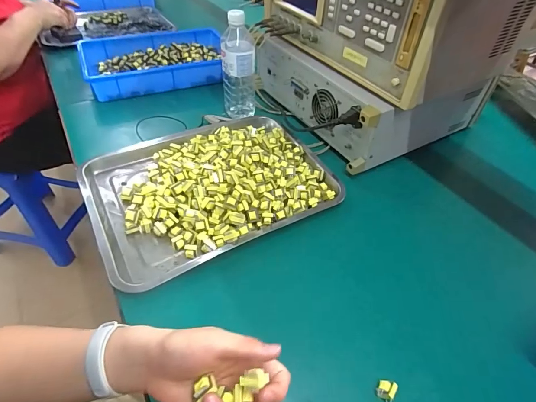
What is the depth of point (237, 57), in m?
0.653
